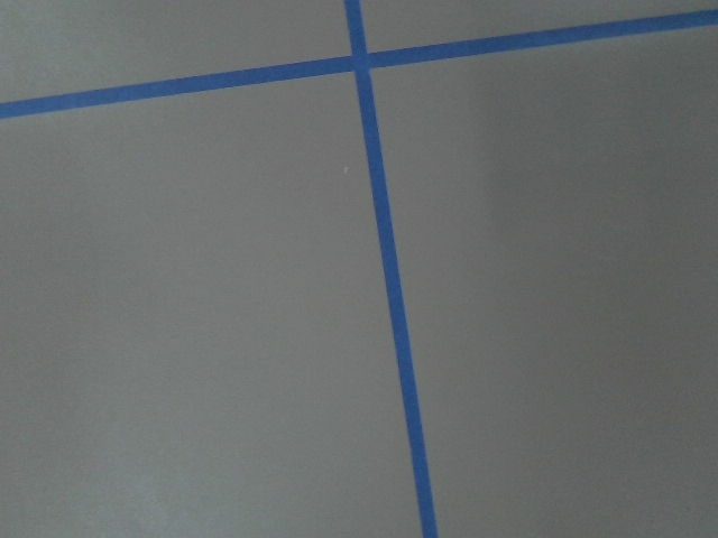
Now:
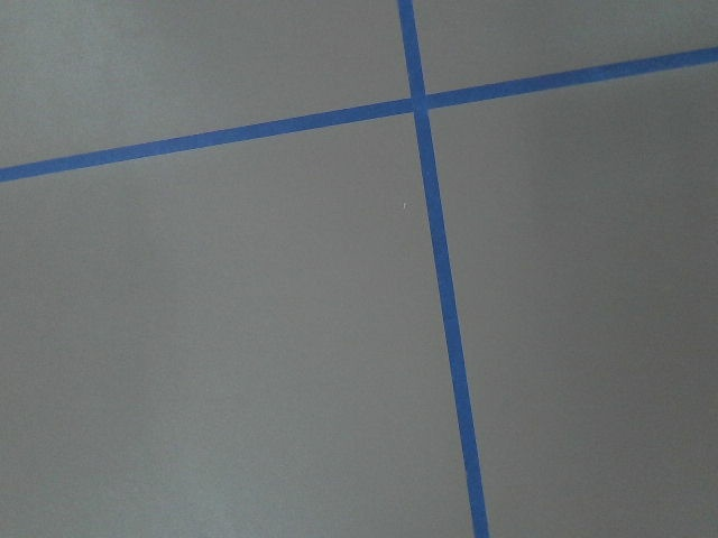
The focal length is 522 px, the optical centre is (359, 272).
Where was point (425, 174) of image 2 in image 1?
[366, 137]
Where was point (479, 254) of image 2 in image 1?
[421, 223]
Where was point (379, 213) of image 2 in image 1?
[318, 177]
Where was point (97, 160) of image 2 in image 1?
[3, 113]
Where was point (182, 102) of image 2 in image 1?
[101, 51]
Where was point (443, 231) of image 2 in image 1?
[385, 197]
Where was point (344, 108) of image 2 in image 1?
[281, 63]
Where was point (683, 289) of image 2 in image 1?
[621, 259]
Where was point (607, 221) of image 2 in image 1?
[549, 190]
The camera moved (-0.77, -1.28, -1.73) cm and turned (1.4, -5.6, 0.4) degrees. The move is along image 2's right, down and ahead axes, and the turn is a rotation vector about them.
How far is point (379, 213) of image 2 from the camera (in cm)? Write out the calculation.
Match in image 1: (318, 177)
Lens distortion: small
With the camera's turn undone = (318, 177) rotated by (-1.4, 5.6, -0.4) degrees = (369, 190)
Disparity in y = 190 - 213 = -23 px
Pixels from centre = 190 - 272 = -82 px
Depth = (focal length × move down - pixels from centre × move ahead) / disparity = (522 × (-1.28) - (-82) × (-1.73)) / (-23) = (-668.16 - 141.86) / (-23) = -810.02 / (-23) = 35.2 cm
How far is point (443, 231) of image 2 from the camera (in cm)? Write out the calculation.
Match in image 1: (385, 197)
Lens distortion: small
With the camera's turn undone = (385, 197) rotated by (-1.4, 5.6, -0.4) degrees = (436, 209)
Disparity in y = 209 - 231 = -22 px
Pixels from centre = 209 - 272 = -63 px
Depth = (focal length × move down - pixels from centre × move ahead) / disparity = (522 × (-1.28) - (-63) × (-1.73)) / (-22) = (-668.16 - 108.99) / (-22) = -777.15 / (-22) = 35.3 cm
